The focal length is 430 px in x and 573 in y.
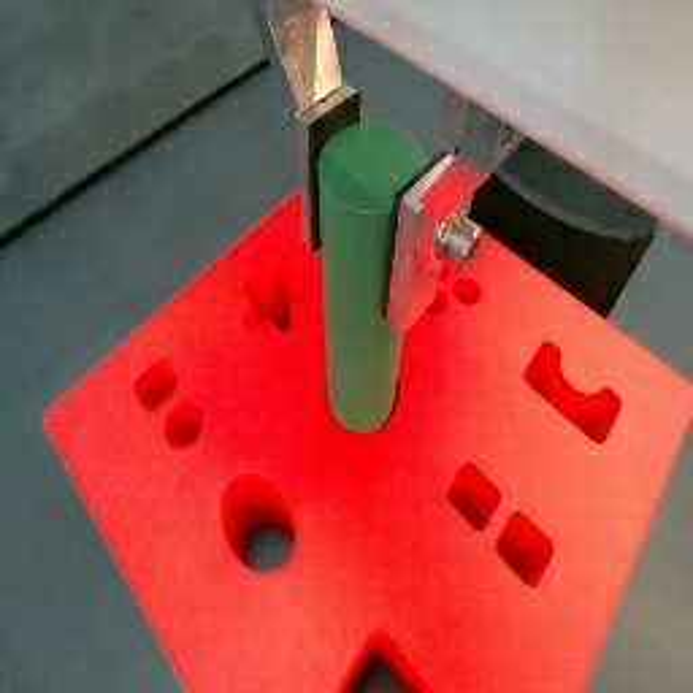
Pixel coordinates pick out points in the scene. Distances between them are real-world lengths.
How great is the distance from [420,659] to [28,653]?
7.41 inches

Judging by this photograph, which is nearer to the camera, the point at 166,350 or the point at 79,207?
the point at 166,350

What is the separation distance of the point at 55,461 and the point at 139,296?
0.324 feet

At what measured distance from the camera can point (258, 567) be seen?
213mm

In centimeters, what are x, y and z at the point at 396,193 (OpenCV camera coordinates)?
(1.5, -3.1, 11.1)

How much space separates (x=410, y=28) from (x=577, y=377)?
0.176 metres

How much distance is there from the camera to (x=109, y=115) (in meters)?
0.361

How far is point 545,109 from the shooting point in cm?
6.6

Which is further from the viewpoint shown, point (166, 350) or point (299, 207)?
point (299, 207)

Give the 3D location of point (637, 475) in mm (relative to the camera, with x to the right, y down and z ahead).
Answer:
(132, 41, 185)

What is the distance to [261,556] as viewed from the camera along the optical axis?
8.47 inches

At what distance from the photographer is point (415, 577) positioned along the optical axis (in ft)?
0.551

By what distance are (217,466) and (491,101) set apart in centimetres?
16.0

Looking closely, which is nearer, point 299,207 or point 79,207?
point 299,207

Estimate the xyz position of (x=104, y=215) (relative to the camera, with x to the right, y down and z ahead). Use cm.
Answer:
(-19.1, -8.2, 34.2)

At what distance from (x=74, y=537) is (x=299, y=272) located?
6.45 inches

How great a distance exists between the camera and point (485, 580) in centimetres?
16.7

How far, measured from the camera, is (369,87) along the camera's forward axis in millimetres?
417

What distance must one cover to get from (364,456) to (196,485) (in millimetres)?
75

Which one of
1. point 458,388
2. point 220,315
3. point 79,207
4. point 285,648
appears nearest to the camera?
point 285,648

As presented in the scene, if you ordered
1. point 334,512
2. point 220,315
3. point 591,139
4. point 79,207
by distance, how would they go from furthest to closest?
point 79,207
point 220,315
point 334,512
point 591,139

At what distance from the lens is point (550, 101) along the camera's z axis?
0.065 m

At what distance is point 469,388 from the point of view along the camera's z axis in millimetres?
206
